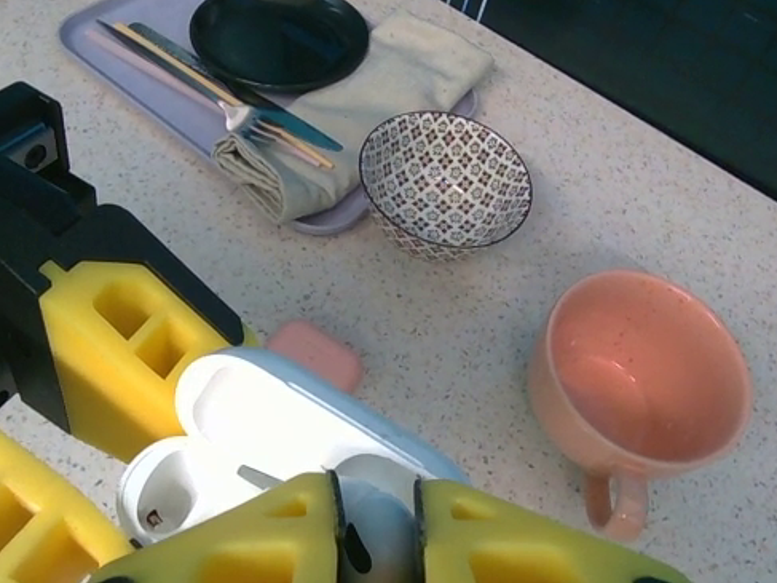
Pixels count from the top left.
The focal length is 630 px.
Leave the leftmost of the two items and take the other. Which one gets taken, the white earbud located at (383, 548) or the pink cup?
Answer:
the pink cup
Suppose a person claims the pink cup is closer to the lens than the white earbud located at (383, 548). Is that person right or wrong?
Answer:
wrong
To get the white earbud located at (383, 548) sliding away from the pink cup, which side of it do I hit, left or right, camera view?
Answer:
right
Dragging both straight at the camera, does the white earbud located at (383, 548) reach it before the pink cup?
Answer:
yes
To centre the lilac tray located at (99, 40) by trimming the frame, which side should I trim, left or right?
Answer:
right
